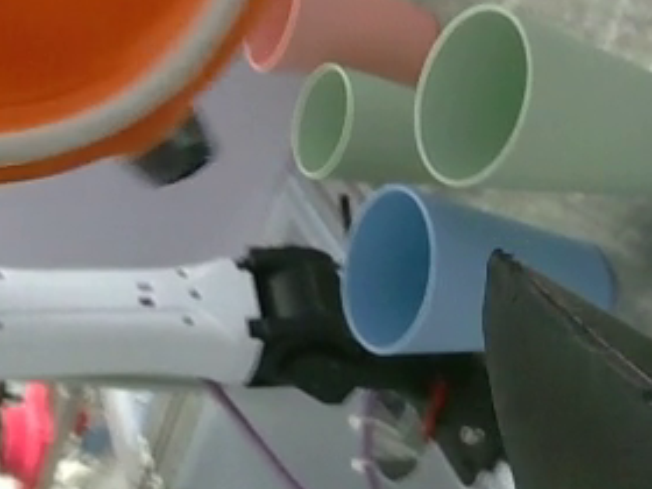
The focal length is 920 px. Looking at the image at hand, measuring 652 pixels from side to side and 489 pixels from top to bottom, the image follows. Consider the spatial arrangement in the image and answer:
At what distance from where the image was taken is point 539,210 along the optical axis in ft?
1.90

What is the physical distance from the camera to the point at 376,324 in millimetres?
503

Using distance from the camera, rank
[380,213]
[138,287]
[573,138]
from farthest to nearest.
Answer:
1. [138,287]
2. [380,213]
3. [573,138]

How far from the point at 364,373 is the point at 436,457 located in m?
0.09

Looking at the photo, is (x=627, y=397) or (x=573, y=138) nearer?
(x=627, y=397)

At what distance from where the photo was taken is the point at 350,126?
0.59 metres

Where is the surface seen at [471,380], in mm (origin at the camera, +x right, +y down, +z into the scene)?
(91, 85, 602)

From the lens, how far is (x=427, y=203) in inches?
18.08

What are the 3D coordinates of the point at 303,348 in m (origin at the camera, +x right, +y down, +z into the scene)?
(-0.014, 0.062, 0.561)

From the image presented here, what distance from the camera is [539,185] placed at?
43.7 cm

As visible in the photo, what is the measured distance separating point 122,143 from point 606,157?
0.35 m

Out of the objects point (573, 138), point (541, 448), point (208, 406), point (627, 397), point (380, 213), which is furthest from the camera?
point (208, 406)

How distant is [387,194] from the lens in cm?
48.7

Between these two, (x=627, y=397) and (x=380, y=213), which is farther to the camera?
(x=380, y=213)

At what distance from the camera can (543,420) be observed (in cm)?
12.1

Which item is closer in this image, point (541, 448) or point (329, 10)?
point (541, 448)

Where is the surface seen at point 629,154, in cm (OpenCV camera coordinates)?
(14.3, -4.3, 44.2)

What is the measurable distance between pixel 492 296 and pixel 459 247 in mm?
313

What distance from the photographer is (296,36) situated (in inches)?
24.86

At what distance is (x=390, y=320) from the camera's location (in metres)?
0.51

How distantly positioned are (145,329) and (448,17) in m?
0.33

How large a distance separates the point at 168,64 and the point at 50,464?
61.53 inches

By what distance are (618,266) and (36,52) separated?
1.458ft
